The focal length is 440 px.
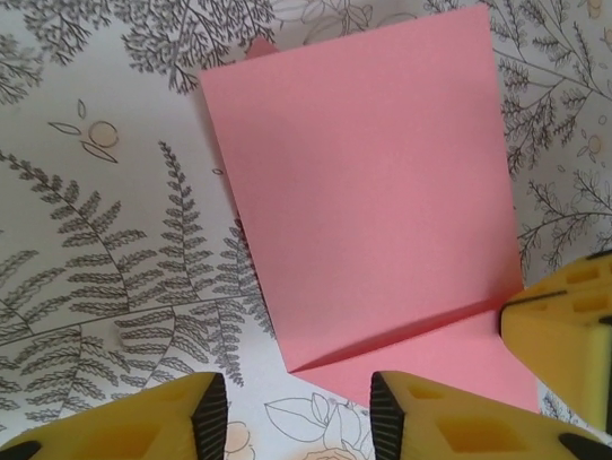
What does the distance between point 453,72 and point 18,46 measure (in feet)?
0.414

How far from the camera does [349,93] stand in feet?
0.446

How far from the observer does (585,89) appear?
8.42 inches

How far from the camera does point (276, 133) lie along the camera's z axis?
0.133m

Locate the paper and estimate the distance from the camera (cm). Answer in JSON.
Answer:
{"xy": [366, 172], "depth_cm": 14.3}

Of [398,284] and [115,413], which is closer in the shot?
[115,413]

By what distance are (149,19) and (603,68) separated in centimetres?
21.5

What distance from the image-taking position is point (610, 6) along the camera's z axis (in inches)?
8.68

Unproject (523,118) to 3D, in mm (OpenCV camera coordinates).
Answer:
(95, -49, 195)

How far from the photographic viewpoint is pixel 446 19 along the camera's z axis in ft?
0.455

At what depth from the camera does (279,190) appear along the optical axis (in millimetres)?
137

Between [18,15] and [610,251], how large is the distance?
7.83 inches

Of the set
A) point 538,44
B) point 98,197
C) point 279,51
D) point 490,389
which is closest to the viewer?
point 98,197

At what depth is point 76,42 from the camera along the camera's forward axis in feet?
0.382

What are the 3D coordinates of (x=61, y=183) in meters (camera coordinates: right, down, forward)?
(-0.066, -0.012, 0.116)

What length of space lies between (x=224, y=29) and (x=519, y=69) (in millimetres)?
132

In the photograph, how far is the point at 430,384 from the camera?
0.082 m
